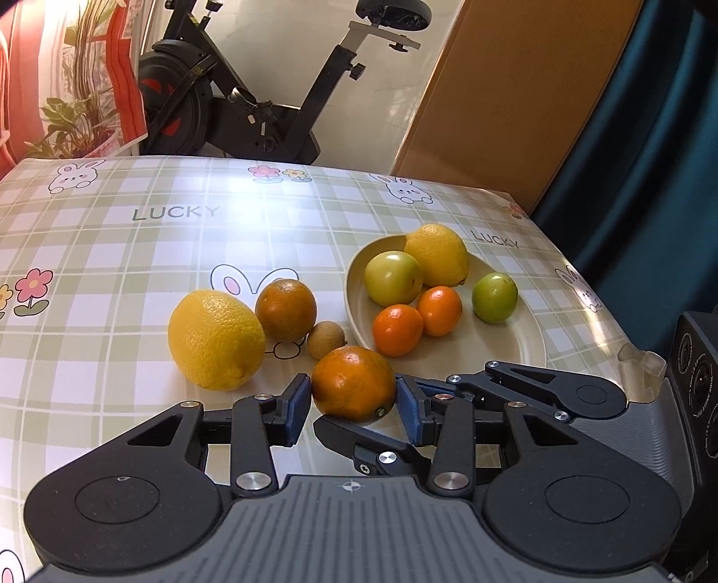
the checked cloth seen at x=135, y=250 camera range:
245 millimeters
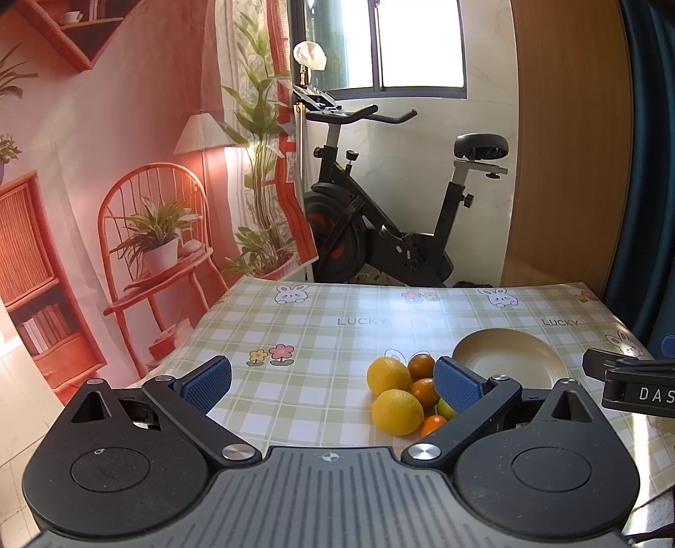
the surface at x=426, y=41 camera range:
1160 millimeters
